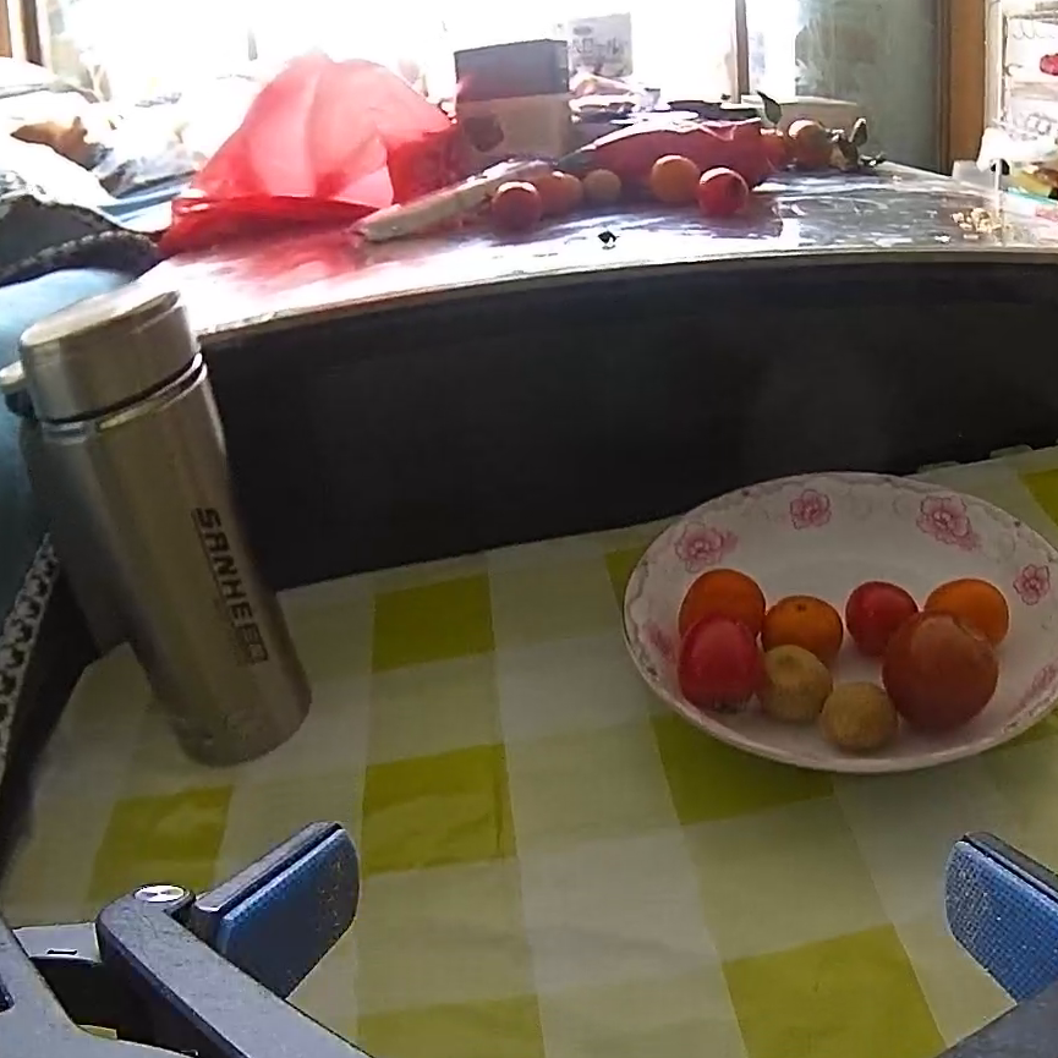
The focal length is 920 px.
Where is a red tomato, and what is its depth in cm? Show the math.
Location: (718, 650)
Endpoints: (679, 662), (762, 662)
Size in pixels = 762 - 679 = 83 px
True size: about 2.9 cm
Distance from the camera = focal length * true size / size in pixels = 920 * 2.9 / 83 = 32.1 cm
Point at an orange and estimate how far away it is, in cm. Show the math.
Location: (806, 623)
Endpoints: (766, 615), (843, 637)
Size in pixels = sqrt((843 - 766)^2 + (637 - 615)^2) = 80 px
True size: about 3.1 cm
Distance from the camera = focal length * true size / size in pixels = 920 * 3.1 / 80 = 35.6 cm
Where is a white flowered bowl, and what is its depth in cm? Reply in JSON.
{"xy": [799, 535], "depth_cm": 41.2}
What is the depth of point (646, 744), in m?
0.341
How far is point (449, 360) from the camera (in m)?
0.378
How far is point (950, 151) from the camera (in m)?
2.586
